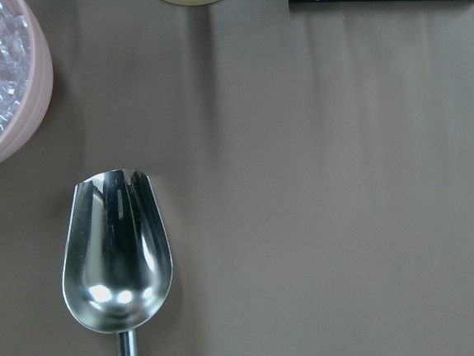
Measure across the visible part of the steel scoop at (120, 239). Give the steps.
Actual size ≈ 14.5 cm
Endpoints: (110, 333), (129, 171)
Size in the image = √((129 − 110)² + (333 − 171)²) = 163 px
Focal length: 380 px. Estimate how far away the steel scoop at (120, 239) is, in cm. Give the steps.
Distance from the camera = focal length × actual size ÷ size in the image = 380 × 14.5 ÷ 163 = 33.8 cm
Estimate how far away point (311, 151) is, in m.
0.39
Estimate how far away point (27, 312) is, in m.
0.37
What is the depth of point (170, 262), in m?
0.35
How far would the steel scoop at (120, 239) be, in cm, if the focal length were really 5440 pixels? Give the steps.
Distance from the camera = focal length × actual size ÷ size in the image = 5440 × 14.5 ÷ 163 = 483.9 cm
